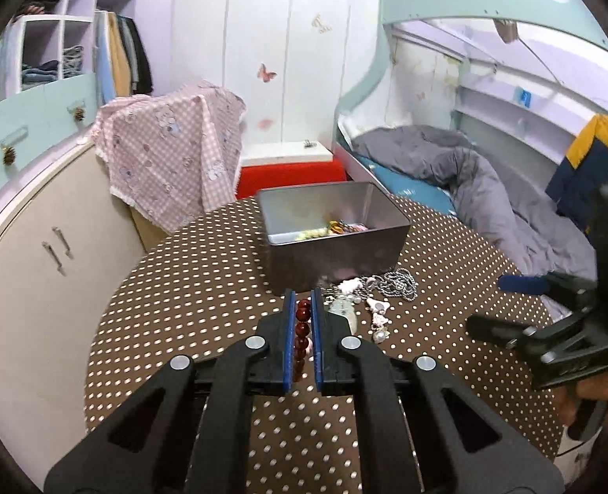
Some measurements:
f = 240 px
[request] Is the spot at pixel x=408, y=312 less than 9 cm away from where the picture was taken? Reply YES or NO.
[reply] NO.
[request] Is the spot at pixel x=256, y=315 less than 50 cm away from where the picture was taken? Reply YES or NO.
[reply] YES.
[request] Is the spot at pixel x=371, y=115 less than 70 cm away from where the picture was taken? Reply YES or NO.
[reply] NO.
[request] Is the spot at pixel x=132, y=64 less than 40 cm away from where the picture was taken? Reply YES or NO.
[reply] NO.
